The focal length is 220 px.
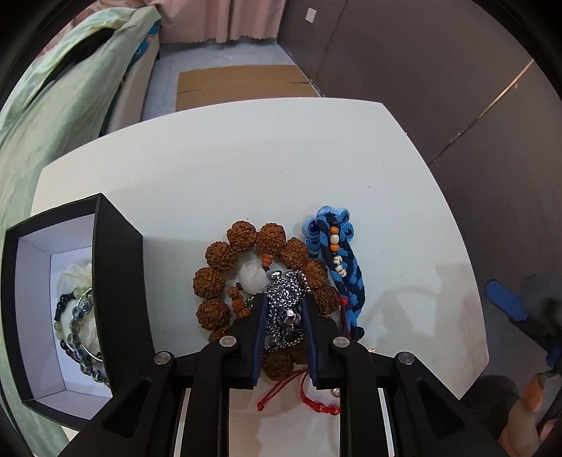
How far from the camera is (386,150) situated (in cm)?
19.6

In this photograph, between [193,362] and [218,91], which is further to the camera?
[218,91]

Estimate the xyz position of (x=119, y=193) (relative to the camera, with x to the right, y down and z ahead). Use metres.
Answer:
(-0.129, -0.040, 0.132)

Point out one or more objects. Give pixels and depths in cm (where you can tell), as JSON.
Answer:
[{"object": "black box", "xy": [118, 281], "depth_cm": 8.4}, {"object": "blue bracelet", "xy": [347, 277]}, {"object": "red bracelet", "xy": [315, 404]}, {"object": "brown bead bracelet", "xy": [242, 235]}, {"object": "white table", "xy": [246, 168], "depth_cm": 15.8}, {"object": "cardboard", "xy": [238, 80], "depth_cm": 84.7}]

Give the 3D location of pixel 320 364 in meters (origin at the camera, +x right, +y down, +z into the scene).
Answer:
(0.013, 0.042, 0.066)

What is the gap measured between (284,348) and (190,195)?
0.397 feet

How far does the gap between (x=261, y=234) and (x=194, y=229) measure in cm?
4.7

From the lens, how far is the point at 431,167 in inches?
19.63

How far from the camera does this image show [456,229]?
0.183 m

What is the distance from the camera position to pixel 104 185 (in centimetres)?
13.1

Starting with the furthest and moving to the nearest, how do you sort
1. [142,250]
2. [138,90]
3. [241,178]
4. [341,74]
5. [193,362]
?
[341,74] > [138,90] > [241,178] > [142,250] > [193,362]

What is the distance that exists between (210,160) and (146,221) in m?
0.068

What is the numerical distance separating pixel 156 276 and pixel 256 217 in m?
0.079

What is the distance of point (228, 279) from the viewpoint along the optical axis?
0.131 meters

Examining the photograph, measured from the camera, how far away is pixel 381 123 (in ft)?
0.692

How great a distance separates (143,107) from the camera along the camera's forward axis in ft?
2.303

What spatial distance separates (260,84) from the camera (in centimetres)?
85.6
